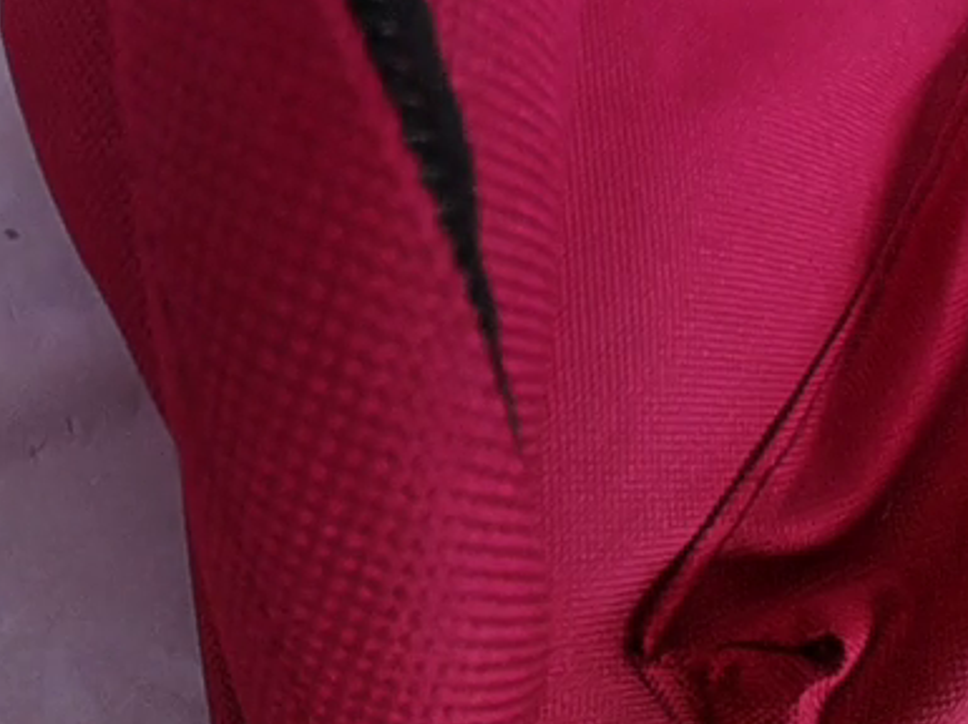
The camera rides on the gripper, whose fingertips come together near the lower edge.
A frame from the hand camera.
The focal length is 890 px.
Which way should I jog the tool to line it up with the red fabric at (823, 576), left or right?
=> Right, as far as I can tell.
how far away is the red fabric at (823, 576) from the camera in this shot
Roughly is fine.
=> 4 inches, roughly.
